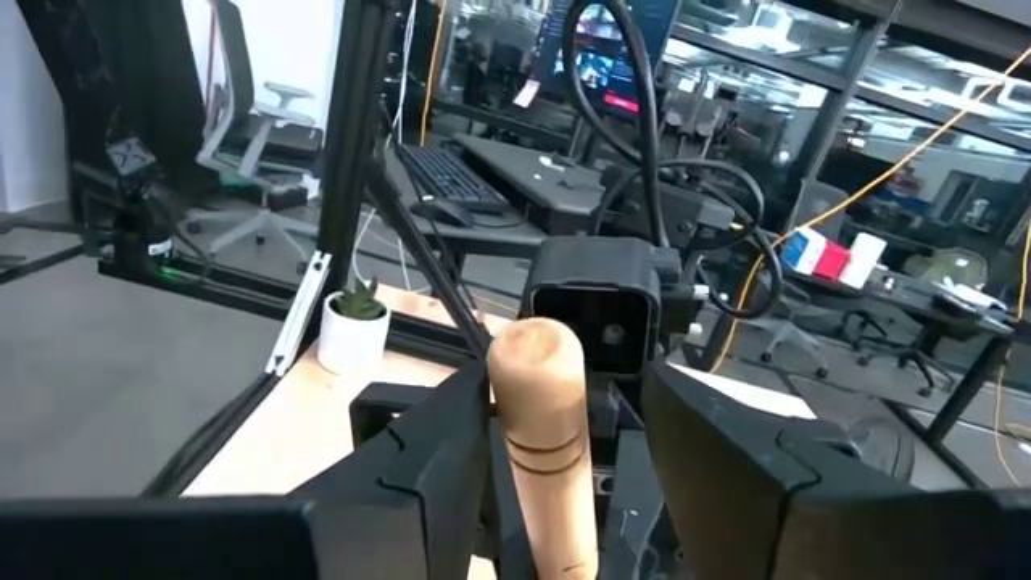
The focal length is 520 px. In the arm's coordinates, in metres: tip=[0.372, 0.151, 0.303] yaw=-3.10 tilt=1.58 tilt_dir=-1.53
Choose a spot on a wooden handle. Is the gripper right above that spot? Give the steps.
Wooden handle: at (535, 356)
Spot straight below the gripper: (539, 496)
Offset right in the picture ≈ -0.010 m
Offset up in the picture ≈ -0.011 m (measured in the arm's xy plane; from this camera angle, the point appears above the landing spot)
Picture right, in the arm's axes = (cos(yaw), sin(yaw)) = (cos(-3.10), sin(-3.10)) = (-0.999, -0.042)
Picture up, in the arm's axes = (-sin(yaw), cos(yaw)) = (0.042, -0.999)
Move = offset right × picture right + offset up × picture up = -0.010 × (-0.999, -0.042) + (-0.011) × (0.042, -0.999) = (0.010, 0.011) m
Goal = tip + move = (0.372, 0.151) + (0.010, 0.011) = (0.382, 0.162) m
Length of the move = √(0.010² + 0.011²) = 0.015 m
Lined up (within 0.02 m)? 0.015 < 0.02, so yes
